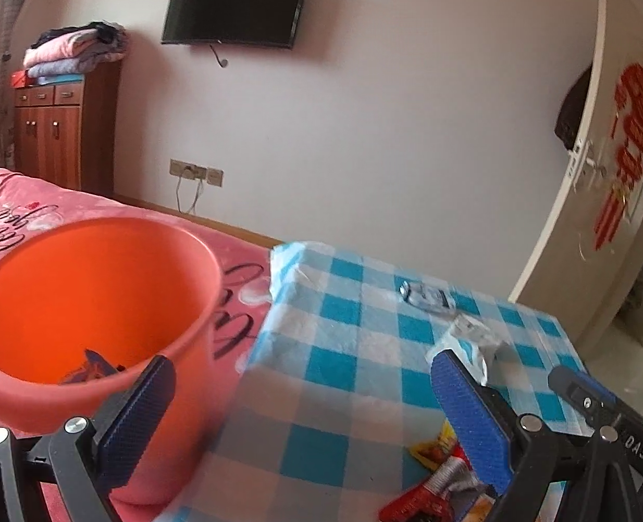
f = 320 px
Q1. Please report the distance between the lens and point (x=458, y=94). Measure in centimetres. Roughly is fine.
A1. Around 121 cm.

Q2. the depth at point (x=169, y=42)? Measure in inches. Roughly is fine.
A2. Roughly 48 in.

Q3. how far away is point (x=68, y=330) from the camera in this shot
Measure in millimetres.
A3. Roughly 243 mm.

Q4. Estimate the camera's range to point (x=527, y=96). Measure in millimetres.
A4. Maybe 1125 mm.

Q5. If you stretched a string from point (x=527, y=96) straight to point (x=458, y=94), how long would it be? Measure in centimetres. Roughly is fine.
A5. Looks like 36 cm.

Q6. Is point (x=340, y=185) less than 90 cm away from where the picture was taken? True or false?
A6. False.

